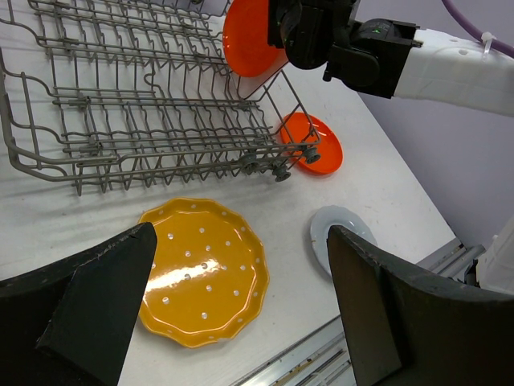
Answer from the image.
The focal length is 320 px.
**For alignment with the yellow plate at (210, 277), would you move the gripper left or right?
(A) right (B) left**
(B) left

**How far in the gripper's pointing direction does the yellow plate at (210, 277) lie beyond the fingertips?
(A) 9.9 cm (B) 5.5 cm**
(A) 9.9 cm

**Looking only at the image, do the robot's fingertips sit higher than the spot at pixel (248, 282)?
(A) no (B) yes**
(B) yes

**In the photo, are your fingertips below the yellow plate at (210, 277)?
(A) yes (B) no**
(B) no

